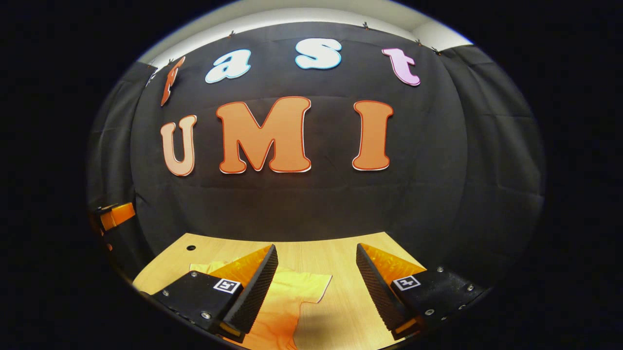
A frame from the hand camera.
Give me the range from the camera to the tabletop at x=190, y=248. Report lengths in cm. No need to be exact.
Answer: 53 cm.
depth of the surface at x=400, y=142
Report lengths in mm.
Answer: 580 mm.
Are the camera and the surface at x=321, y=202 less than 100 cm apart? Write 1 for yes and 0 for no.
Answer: 1
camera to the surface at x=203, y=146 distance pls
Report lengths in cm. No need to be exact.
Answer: 53 cm.
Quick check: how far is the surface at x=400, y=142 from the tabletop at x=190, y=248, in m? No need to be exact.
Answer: 1.14 m.
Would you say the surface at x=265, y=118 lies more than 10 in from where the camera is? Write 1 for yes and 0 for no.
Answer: 1
